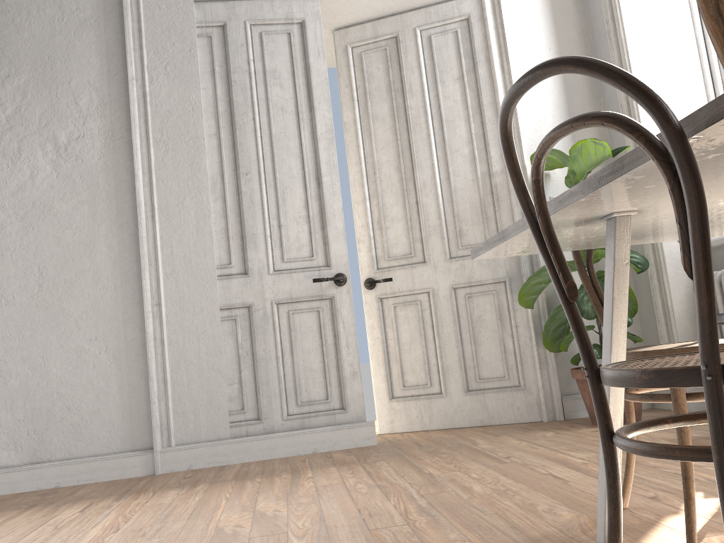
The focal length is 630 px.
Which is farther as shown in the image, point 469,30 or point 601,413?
point 469,30

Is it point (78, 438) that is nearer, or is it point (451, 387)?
point (78, 438)

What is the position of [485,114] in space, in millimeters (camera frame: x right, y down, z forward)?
(800, -1055, 4067)

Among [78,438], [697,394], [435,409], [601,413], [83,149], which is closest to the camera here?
[601,413]

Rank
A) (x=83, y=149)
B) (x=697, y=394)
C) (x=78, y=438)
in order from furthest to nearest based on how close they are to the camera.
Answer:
(x=83, y=149) > (x=78, y=438) > (x=697, y=394)

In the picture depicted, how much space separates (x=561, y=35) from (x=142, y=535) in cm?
382

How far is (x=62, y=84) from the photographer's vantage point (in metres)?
3.72

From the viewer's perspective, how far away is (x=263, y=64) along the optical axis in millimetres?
3934

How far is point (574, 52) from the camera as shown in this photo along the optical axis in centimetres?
417

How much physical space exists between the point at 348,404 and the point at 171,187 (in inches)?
65.0

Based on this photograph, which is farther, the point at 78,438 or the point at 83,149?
the point at 83,149

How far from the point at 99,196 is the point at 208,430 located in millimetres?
1498

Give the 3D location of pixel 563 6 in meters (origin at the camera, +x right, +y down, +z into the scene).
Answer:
(1.35, -1.81, 4.20)

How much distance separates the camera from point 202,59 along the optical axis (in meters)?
3.89

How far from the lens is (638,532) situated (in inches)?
62.0

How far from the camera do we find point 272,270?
148 inches

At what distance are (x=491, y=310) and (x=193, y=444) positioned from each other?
1.96m

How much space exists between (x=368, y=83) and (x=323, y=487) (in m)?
2.83

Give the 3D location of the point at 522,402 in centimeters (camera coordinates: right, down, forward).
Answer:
(99, 77, 385)

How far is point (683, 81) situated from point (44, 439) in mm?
4262

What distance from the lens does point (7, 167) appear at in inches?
142

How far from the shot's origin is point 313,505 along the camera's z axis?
7.50 feet

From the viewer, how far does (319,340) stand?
374 centimetres
